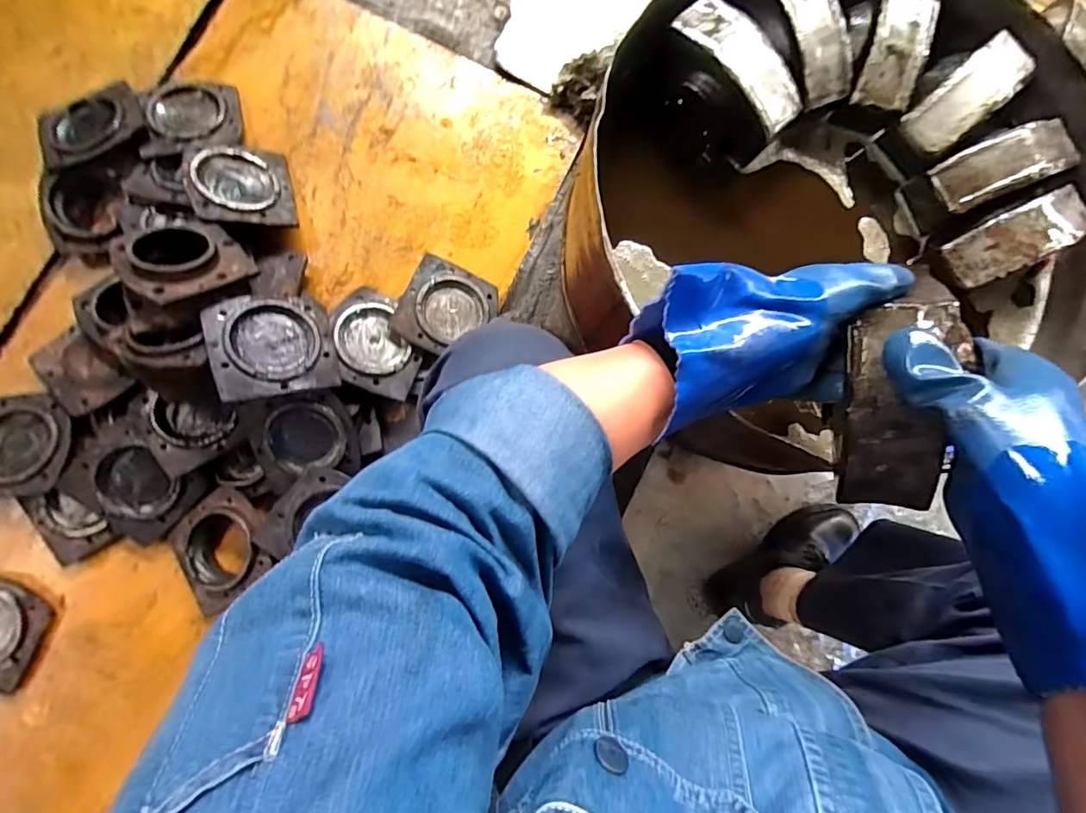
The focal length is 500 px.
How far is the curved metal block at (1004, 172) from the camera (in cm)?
54.3
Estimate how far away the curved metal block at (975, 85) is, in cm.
55.7
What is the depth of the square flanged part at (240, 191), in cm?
87.7
